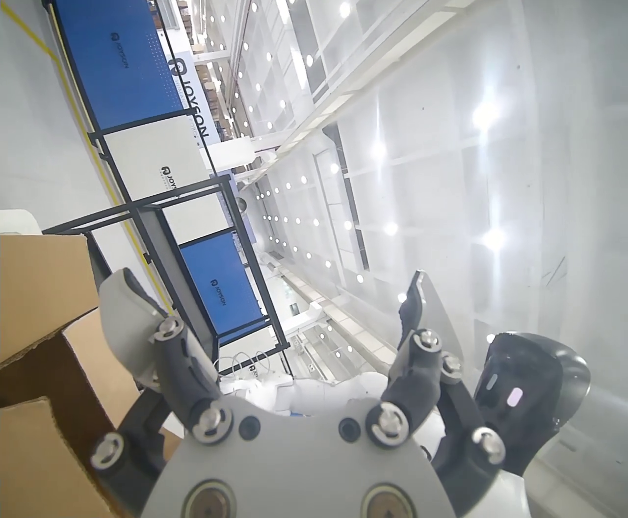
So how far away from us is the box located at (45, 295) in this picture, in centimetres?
24.9 cm

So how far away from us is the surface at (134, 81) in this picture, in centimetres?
231.1 cm

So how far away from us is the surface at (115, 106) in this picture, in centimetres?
232.0 cm

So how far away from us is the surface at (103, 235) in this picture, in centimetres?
213.1 cm

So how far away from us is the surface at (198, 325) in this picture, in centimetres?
106.5 cm

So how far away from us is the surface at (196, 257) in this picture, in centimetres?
291.9 cm

